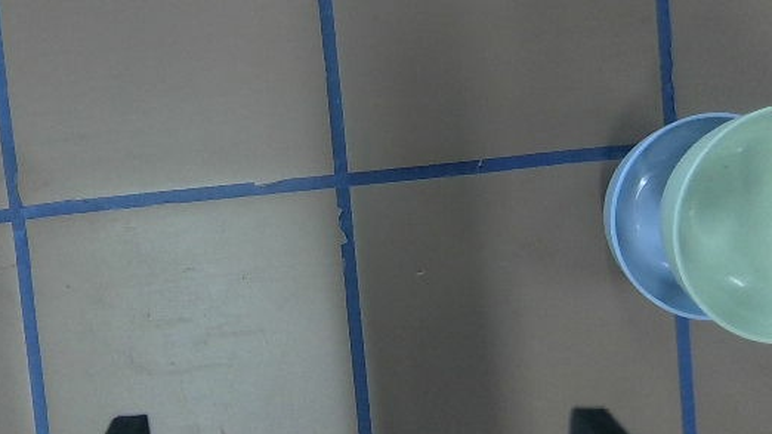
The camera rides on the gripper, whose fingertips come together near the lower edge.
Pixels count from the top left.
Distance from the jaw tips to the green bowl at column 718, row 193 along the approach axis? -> 30.6 cm
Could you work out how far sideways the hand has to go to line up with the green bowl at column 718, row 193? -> right by 26.5 cm
